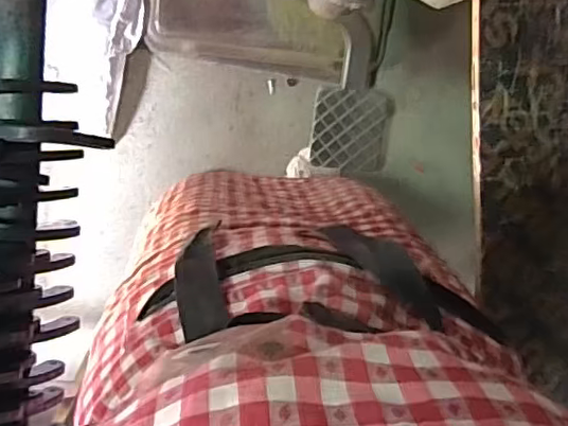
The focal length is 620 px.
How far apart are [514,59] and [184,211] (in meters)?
0.367

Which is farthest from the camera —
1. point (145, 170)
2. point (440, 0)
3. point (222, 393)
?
point (145, 170)

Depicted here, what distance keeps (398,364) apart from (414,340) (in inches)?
0.83

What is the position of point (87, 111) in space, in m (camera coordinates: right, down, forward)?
(-0.377, -0.194, 1.172)

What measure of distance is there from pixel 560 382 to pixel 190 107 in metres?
0.874

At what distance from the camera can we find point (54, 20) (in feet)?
3.656

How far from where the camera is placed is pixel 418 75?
1262 mm

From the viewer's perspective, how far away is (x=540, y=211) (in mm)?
585

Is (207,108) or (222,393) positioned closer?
(222,393)

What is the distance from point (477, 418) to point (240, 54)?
105.7 cm

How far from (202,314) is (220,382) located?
0.175 m

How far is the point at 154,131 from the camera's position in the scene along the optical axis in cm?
124.1

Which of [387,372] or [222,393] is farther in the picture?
[387,372]

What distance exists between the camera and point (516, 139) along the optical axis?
0.572 meters

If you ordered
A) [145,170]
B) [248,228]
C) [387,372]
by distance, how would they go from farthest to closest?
[145,170] > [248,228] > [387,372]

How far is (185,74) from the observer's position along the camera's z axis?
1.233 metres

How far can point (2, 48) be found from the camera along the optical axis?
46.8 cm

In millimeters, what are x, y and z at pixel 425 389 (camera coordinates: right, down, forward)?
(52, 65, 233)

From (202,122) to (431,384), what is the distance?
1.075 metres

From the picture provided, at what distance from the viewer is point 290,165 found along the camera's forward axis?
1271 millimetres

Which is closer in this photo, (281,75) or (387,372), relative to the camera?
(387,372)

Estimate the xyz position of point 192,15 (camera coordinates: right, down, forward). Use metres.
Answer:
(-0.171, -0.369, 1.138)

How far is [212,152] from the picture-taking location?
1.268m
